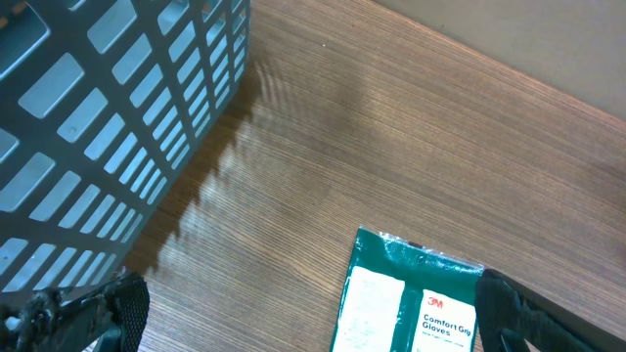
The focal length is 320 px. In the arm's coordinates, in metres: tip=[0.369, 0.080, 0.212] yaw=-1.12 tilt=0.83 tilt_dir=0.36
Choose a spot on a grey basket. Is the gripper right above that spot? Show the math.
Grey basket: at (122, 68)
Going straight down, the gripper lands at: (286, 296)
Offset right in the image ~ -0.093 m
Offset up in the image ~ 0.103 m
Image right, in the arm's axes = (cos(yaw), sin(yaw)) = (cos(-1.12), sin(-1.12)) = (0.436, -0.900)
Image up, in the arm's axes = (-sin(yaw), cos(yaw)) = (0.900, 0.436)
Move = offset right * image right + offset up * image up = -0.093 * (0.436, -0.900) + 0.103 * (0.900, 0.436) = (0.052, 0.129) m
Target = tip + move = (0.369, 0.080) + (0.052, 0.129) = (0.421, 0.209) m
Length of the move = sqrt(0.052**2 + 0.129**2) = 0.139 m
Lined up (within 0.02 m)? 0.139 >= 0.02, so no
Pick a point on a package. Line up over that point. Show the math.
Package: at (407, 313)
Going straight down, the gripper lands at: (286, 296)
Offset right in the image ~ 0.115 m
Offset up in the image ~ -0.013 m
Image right, in the arm's axes = (cos(yaw), sin(yaw)) = (cos(-1.12), sin(-1.12)) = (0.436, -0.900)
Image up, in the arm's axes = (-sin(yaw), cos(yaw)) = (0.900, 0.436)
Move = offset right * image right + offset up * image up = 0.115 * (0.436, -0.900) + (-0.013) * (0.900, 0.436) = (0.038, -0.109) m
Target = tip + move = (0.369, 0.080) + (0.038, -0.109) = (0.407, -0.029) m
Length of the move = sqrt(0.038**2 + (-0.109)**2) = 0.115 m
Lined up before moving (within 0.02 m)? 0.115 >= 0.02, so no
